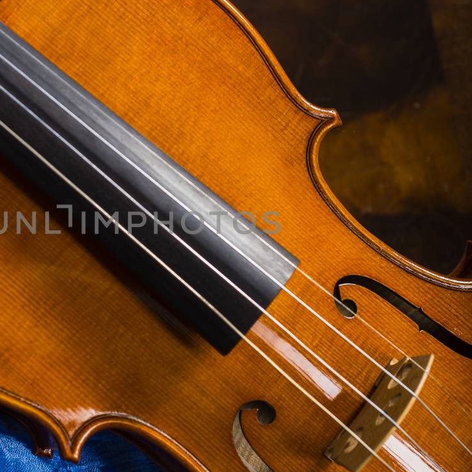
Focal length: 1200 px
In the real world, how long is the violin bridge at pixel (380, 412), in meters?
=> 0.040
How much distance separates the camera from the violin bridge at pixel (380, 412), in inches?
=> 13.6
